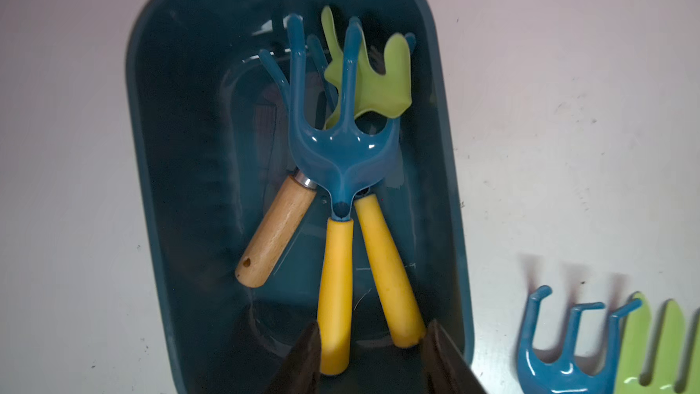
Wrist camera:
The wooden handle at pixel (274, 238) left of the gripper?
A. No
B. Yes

B. Yes

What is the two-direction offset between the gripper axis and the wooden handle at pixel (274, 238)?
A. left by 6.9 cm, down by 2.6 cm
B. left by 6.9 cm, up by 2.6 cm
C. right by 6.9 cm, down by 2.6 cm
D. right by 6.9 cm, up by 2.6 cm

A. left by 6.9 cm, down by 2.6 cm

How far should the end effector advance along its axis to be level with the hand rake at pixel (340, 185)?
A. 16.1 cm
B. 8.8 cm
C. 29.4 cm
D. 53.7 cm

B. 8.8 cm

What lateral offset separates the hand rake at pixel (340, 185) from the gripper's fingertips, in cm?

Left by 2.0 cm.

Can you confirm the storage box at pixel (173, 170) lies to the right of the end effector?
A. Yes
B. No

B. No

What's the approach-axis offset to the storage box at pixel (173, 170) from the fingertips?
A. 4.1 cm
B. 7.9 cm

B. 7.9 cm

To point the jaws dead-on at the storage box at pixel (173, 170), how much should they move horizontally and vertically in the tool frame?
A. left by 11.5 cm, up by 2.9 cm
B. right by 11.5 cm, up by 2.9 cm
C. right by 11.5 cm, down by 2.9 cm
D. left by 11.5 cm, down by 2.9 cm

A. left by 11.5 cm, up by 2.9 cm

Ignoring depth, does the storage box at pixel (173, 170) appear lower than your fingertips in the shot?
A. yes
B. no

B. no

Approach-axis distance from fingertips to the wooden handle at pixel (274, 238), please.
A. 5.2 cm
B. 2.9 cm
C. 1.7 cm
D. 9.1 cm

D. 9.1 cm

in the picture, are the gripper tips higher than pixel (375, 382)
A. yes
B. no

A. yes

